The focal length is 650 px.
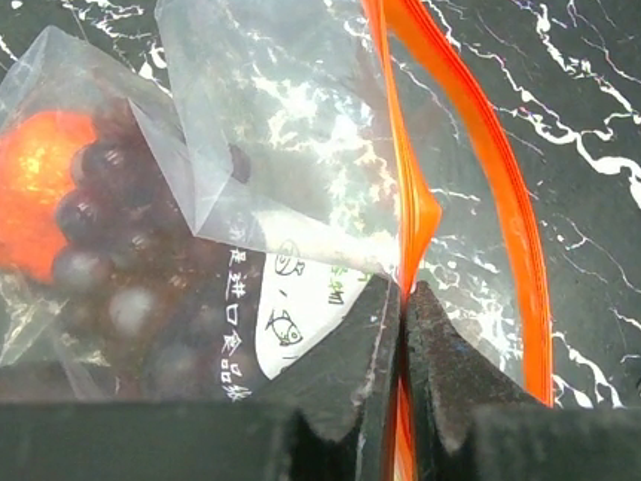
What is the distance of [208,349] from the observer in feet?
1.02

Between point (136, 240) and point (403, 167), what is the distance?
8.34 inches

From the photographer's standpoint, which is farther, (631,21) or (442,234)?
(631,21)

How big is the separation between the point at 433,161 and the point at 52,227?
203 mm

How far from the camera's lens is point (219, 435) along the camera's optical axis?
3.7cm

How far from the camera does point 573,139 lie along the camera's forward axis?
0.39 meters

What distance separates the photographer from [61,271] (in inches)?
12.82

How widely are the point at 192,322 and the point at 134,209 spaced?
0.06 m

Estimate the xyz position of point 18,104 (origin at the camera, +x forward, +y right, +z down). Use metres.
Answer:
(0.343, -0.150, -0.069)

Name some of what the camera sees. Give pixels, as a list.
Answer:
- thin orange-red zipper strip (503, 192)

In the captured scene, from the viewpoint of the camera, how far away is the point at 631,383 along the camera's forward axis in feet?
1.20

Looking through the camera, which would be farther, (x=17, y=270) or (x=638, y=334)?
(x=638, y=334)

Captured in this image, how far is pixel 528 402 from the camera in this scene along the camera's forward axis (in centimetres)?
7.9

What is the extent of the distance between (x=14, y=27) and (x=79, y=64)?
39 mm

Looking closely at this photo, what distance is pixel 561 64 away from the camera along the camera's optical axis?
0.40 metres

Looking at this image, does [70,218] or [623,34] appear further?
[623,34]

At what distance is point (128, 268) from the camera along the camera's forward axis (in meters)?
0.33

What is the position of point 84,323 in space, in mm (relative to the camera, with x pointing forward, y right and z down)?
(325, -110, 39)
